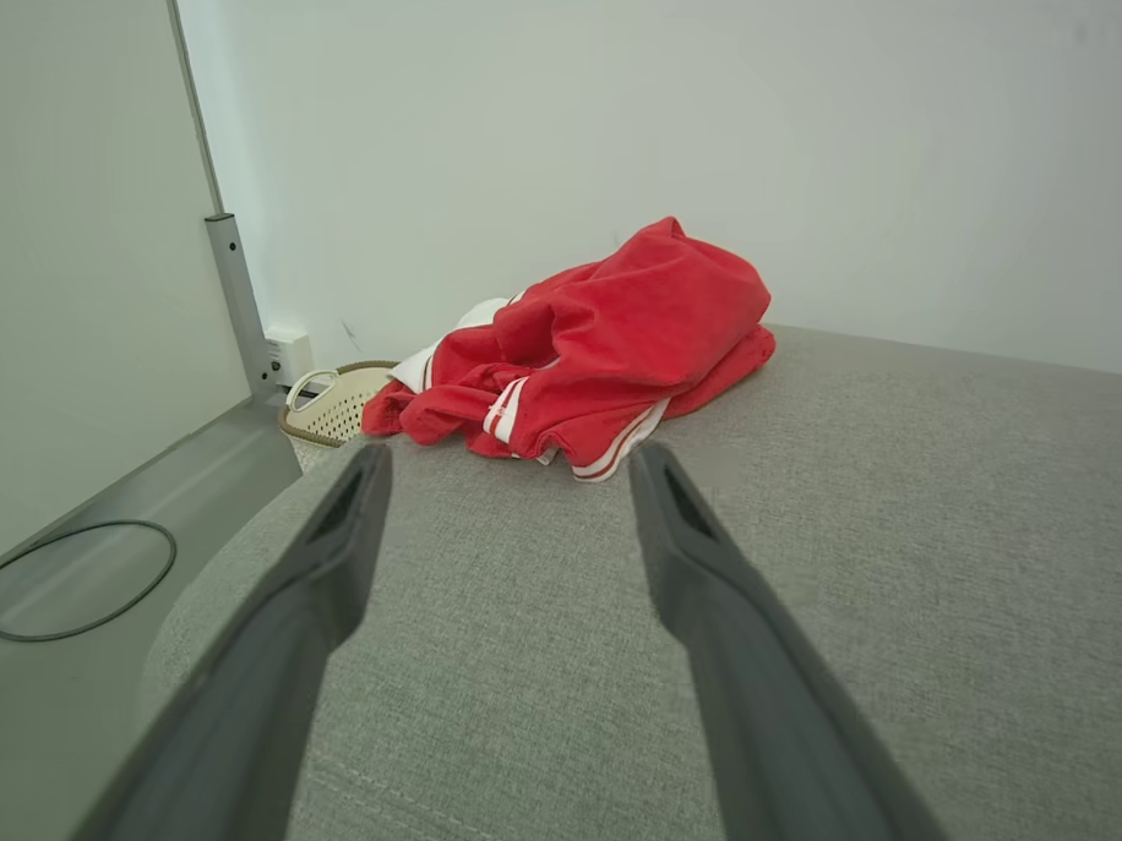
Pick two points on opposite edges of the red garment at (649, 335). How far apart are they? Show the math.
Physical size: about 19.5 cm
Endpoints: (467, 440), (758, 273)
Apparent size = sqrt((758 - 467)^2 + (440 - 273)^2) = 336 px
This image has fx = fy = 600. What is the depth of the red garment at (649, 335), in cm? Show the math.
Distance = focal length * physical size / apparent size = 600 * 19.5 / 336 = 34.8 cm
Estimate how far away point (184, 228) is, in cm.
79.8
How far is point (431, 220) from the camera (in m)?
0.81
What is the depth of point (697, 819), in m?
0.18
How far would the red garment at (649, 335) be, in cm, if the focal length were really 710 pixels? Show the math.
Distance = focal length * physical size / apparent size = 710 * 19.5 / 336 = 41.2 cm
